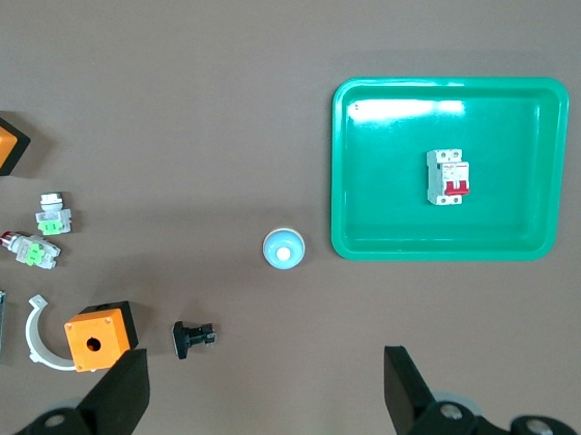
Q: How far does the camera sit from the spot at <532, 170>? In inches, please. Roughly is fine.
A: approximately 23 in
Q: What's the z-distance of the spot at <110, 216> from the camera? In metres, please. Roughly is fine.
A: approximately 0.62 m
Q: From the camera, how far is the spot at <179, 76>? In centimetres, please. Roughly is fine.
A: approximately 58 cm
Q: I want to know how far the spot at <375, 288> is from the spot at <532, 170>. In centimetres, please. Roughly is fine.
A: approximately 30 cm
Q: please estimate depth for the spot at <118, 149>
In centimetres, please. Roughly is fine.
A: approximately 60 cm
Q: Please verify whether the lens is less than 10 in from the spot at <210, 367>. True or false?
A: false
